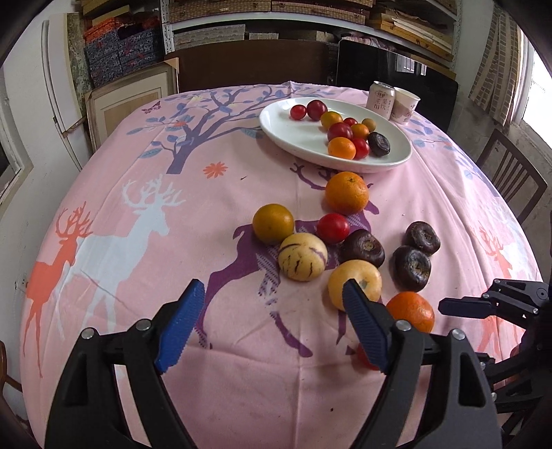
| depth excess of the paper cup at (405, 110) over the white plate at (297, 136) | 6 centimeters. |
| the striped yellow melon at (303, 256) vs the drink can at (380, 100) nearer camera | The striped yellow melon. |
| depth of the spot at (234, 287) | 17 centimeters. |
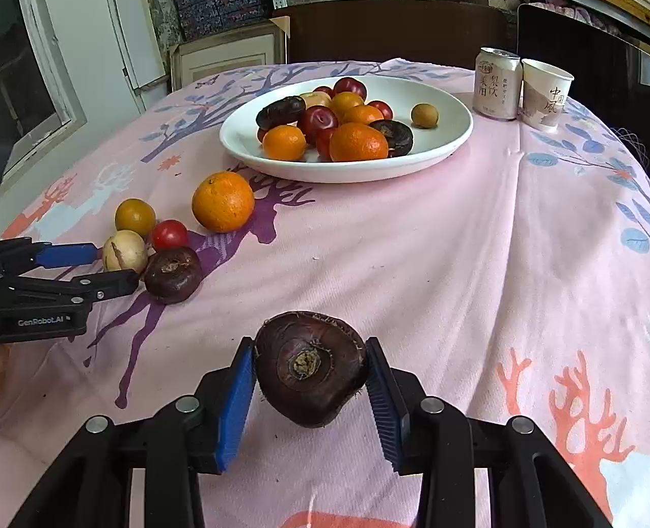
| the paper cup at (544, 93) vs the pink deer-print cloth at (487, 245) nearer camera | The pink deer-print cloth. |
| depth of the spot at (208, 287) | 20 centimeters. |
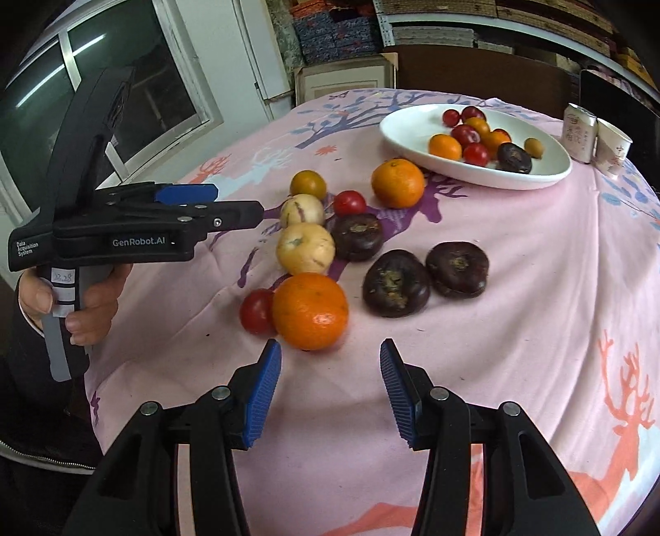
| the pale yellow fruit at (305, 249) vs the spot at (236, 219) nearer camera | The spot at (236, 219). |
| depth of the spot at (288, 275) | 20 centimeters. |
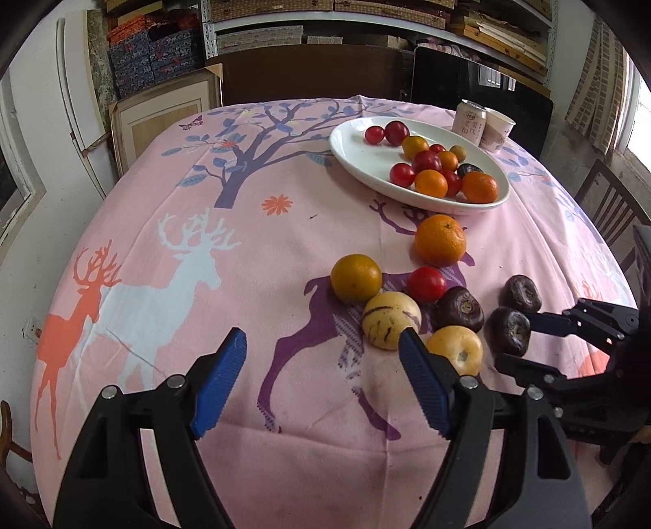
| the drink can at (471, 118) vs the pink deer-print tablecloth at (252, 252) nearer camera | The pink deer-print tablecloth. |
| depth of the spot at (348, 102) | 48 centimeters. |
